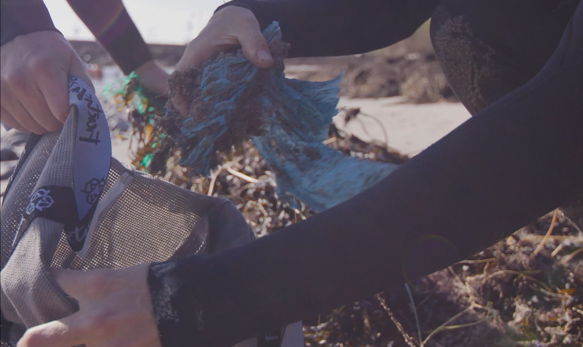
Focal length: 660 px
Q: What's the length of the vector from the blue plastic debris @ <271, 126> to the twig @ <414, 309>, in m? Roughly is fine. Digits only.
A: 0.31
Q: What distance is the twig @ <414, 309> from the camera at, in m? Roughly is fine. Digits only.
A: 0.86
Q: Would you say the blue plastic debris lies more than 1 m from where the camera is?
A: No.
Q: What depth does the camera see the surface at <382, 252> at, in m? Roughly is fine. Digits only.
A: 0.59
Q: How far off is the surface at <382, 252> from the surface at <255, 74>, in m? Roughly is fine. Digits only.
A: 0.28
